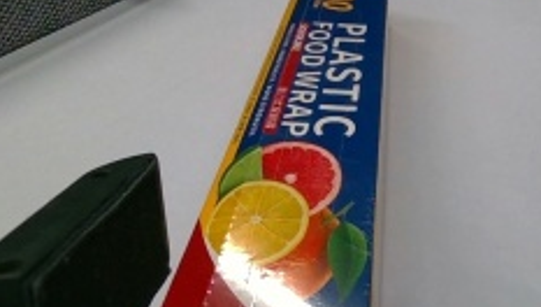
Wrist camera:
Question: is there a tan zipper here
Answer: No

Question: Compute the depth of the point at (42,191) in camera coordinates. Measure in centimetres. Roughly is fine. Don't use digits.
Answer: Twenty-six centimetres

